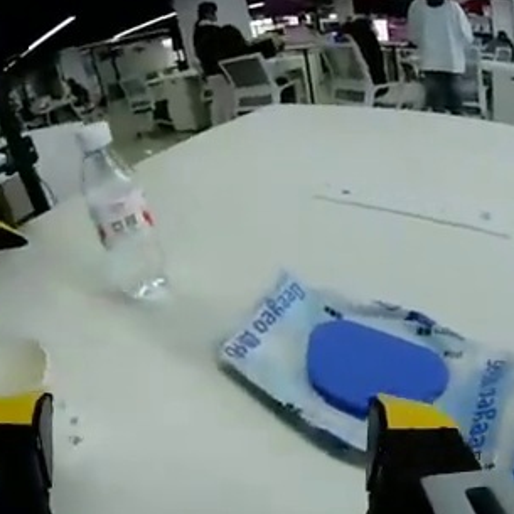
**How much jaw opening does the bottle seen at [120, 213] require (inches)?**
2.0 inches

**i need the depth for the bottle seen at [120, 213]
In inches, please.**
12.3 inches

